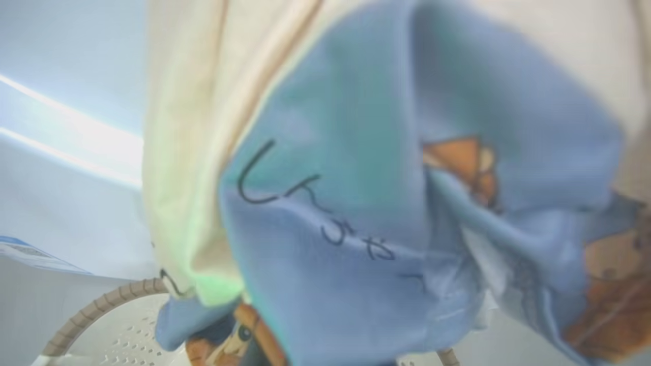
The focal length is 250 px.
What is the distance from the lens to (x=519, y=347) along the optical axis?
1.099ft
